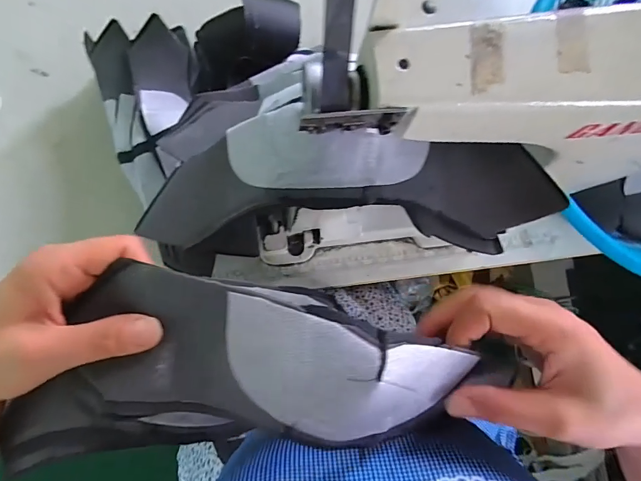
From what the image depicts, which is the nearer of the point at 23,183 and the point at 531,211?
the point at 531,211

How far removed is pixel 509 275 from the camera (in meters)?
1.35

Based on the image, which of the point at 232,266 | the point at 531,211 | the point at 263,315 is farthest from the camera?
the point at 232,266

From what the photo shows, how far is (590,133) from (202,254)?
1.296ft

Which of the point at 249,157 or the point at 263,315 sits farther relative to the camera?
the point at 249,157

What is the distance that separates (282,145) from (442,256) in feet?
1.42

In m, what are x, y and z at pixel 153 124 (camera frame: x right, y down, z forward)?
(-0.198, -0.138, 0.460)

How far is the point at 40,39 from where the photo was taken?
576 mm

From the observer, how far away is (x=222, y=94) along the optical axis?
38.8 centimetres

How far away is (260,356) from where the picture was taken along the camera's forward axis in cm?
20.0

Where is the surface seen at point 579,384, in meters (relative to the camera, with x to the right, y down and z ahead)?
(0.144, 0.080, 0.217)

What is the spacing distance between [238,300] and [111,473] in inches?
72.50

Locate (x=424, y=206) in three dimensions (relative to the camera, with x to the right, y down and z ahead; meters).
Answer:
(0.070, -0.023, 0.262)

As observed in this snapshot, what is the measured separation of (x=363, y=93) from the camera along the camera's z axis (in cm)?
23.4

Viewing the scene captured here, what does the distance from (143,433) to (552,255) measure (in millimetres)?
621

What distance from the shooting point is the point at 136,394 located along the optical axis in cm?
20.7

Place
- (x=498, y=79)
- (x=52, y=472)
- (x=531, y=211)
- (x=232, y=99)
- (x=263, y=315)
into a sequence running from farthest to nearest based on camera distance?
(x=52, y=472)
(x=232, y=99)
(x=531, y=211)
(x=498, y=79)
(x=263, y=315)

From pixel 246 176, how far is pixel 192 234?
0.206 feet

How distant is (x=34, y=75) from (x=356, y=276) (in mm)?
571

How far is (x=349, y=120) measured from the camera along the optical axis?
0.22m

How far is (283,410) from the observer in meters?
0.20

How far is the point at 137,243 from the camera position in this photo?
219 mm

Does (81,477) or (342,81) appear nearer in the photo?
(342,81)
